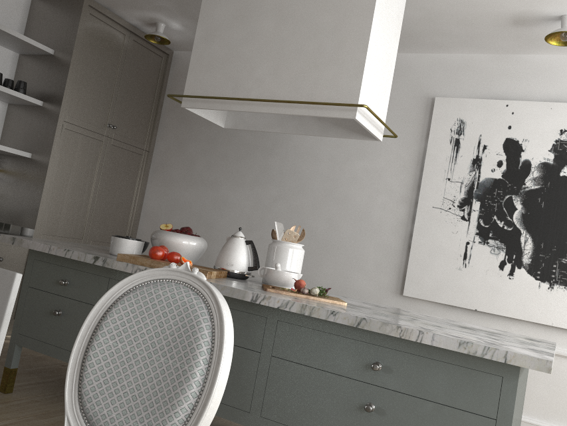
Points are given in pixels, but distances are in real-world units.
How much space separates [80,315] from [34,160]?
1.81 metres

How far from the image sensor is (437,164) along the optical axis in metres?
3.84

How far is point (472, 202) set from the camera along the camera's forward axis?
372 cm

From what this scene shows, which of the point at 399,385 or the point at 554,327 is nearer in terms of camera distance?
the point at 399,385

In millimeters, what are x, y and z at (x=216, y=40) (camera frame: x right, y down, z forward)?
(-324, -829, 2814)

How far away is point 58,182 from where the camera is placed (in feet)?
13.3

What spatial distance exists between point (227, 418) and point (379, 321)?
724mm

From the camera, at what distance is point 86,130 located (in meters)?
4.22

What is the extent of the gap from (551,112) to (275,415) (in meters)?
2.57

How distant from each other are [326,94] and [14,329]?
181 cm

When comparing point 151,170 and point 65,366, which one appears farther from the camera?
point 151,170

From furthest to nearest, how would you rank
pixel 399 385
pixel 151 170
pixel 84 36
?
pixel 151 170 > pixel 84 36 > pixel 399 385

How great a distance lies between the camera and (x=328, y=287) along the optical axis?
13.4 ft

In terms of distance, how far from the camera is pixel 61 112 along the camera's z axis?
3961mm

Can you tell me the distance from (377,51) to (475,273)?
5.56 ft

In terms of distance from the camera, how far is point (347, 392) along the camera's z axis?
6.71 ft

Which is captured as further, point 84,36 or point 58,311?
point 84,36

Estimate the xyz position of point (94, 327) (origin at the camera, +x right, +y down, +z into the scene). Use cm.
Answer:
(-39, 24, 122)

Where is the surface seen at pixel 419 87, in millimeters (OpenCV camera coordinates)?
(921, -849, 4004)

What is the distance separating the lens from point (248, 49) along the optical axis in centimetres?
273

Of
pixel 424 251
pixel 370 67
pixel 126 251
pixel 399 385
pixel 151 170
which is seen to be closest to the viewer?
pixel 399 385

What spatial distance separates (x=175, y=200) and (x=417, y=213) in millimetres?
1952

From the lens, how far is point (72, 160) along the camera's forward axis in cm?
415
